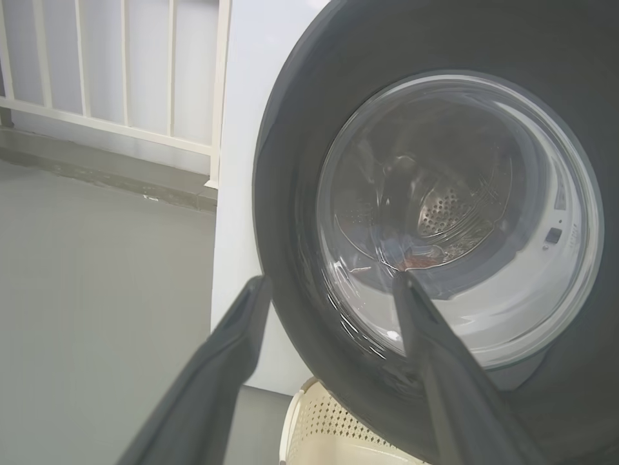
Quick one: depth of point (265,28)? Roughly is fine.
Roughly 354 mm
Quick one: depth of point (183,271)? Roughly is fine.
Roughly 902 mm
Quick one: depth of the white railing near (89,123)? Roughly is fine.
Roughly 1172 mm
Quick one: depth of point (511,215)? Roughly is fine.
Roughly 414 mm
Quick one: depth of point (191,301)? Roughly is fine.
Roughly 807 mm
